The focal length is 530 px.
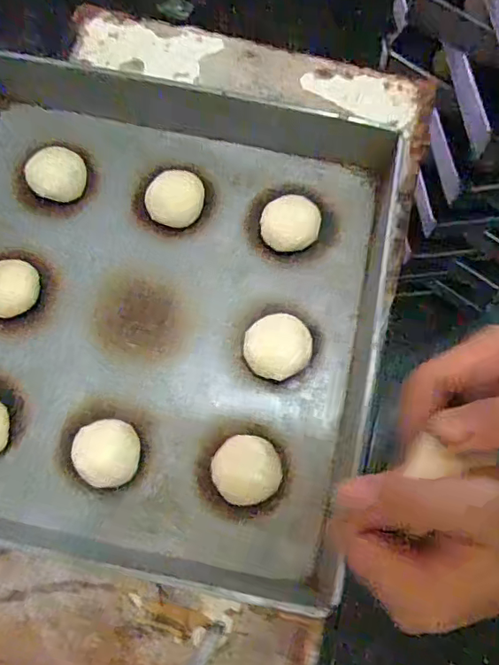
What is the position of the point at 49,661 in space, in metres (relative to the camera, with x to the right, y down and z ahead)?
(-0.158, 0.260, 0.421)

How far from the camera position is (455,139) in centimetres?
79.9

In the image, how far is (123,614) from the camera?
1.406 ft

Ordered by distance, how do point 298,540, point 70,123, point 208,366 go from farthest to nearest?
1. point 70,123
2. point 208,366
3. point 298,540

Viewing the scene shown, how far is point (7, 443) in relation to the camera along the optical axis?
1.501ft

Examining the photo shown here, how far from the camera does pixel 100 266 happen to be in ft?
1.644

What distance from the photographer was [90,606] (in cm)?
43.1

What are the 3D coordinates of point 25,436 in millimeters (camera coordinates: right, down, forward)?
(-194, 90, 461)

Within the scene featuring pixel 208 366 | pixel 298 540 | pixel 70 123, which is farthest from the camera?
pixel 70 123

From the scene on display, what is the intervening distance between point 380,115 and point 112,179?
0.283 m

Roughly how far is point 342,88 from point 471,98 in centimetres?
30.7

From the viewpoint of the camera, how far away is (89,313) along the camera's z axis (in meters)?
0.488

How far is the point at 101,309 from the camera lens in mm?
489

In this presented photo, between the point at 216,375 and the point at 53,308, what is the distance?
162 millimetres

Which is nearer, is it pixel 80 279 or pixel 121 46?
pixel 80 279

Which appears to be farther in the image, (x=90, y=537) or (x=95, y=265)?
(x=95, y=265)

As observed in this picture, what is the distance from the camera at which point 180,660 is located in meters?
0.419

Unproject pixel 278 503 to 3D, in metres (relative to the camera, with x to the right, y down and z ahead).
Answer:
(0.023, 0.140, 0.436)

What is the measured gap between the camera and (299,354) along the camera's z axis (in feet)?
1.509

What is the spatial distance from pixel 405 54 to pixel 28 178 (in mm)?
574

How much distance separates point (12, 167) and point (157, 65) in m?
0.190

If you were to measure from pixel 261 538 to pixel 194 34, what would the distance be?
512mm
